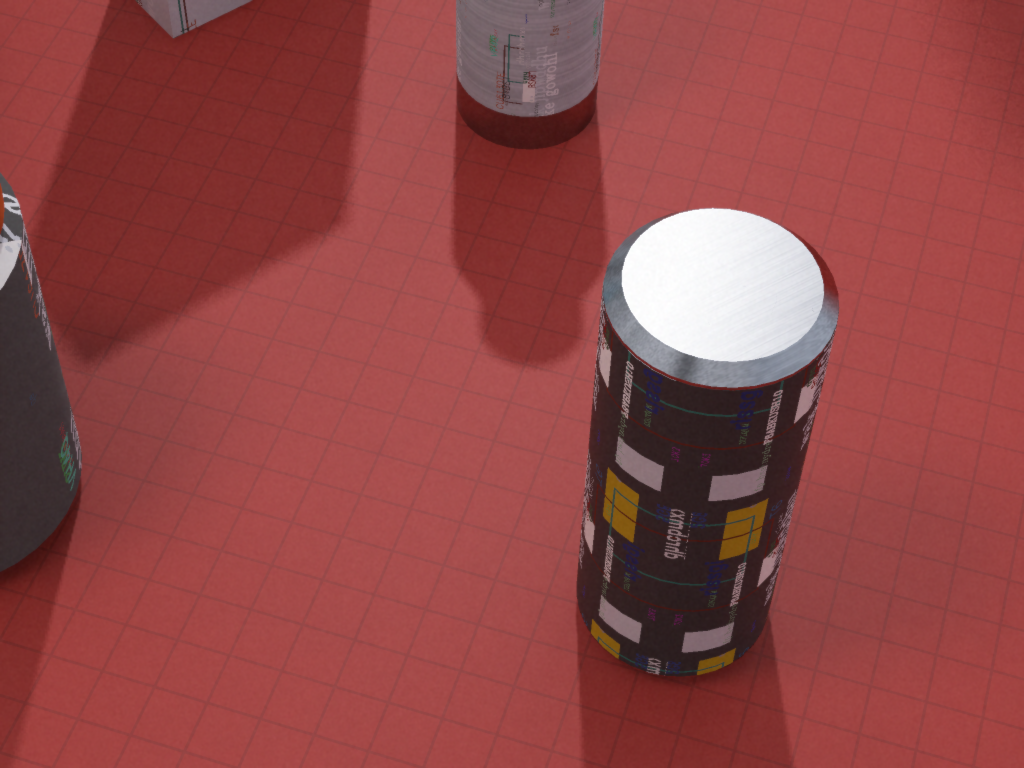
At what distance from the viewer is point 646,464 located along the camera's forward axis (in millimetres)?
455

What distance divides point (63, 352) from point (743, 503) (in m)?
0.234

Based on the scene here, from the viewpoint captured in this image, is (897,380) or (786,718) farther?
(897,380)

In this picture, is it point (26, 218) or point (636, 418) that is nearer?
point (636, 418)

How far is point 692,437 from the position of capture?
440mm

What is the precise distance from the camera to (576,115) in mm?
646

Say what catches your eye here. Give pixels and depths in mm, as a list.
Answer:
- can (699, 434): 439 mm

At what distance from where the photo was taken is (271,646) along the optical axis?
53.2 centimetres

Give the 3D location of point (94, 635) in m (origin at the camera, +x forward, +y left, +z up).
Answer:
(0.533, 0.113, -0.068)

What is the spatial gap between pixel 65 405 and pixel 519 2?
0.609 ft

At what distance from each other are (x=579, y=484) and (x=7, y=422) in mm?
163

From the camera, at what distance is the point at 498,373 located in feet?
1.940

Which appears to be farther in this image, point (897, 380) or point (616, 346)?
point (897, 380)

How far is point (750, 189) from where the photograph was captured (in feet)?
2.102

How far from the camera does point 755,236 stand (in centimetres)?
44.7

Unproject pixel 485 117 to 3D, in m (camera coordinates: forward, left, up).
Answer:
(0.644, 0.009, 0.087)

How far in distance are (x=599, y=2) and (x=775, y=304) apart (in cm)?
21.2

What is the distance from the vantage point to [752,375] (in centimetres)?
42.5
